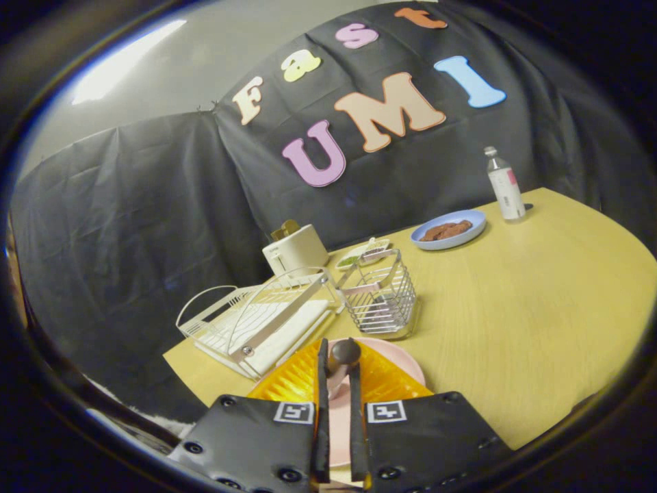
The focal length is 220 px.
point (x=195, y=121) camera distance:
114.4 cm
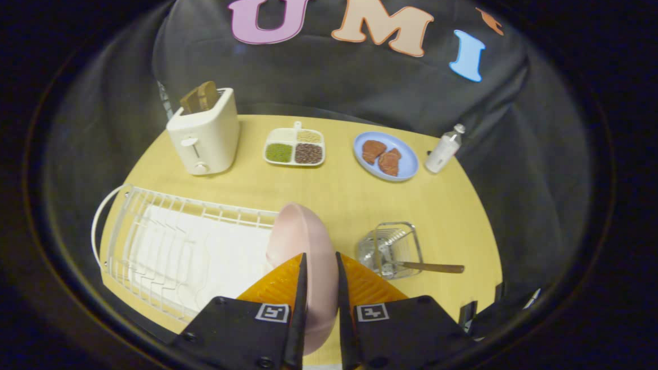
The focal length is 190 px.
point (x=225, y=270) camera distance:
27.0 cm
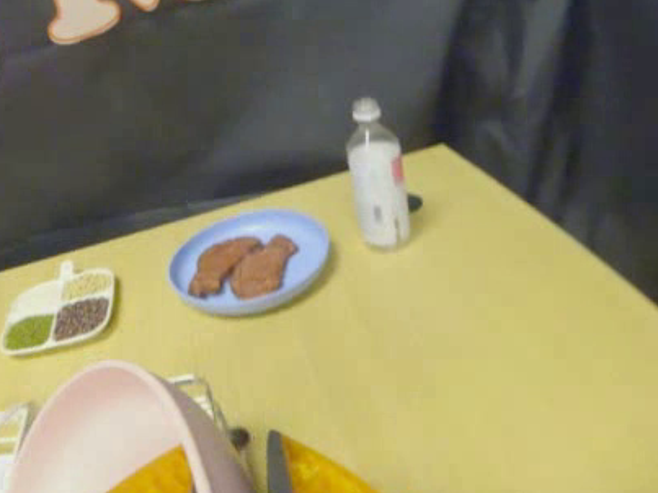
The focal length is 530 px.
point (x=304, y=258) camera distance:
64.8 cm
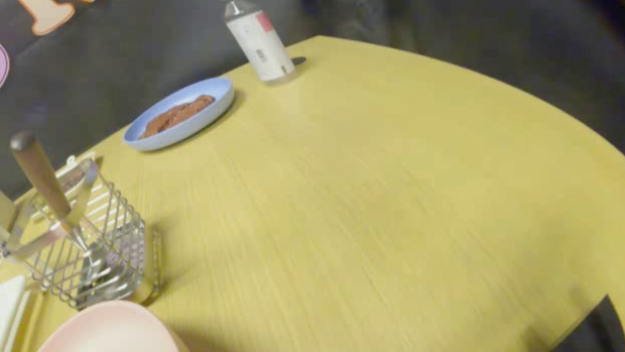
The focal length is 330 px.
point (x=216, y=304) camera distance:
19.2 cm
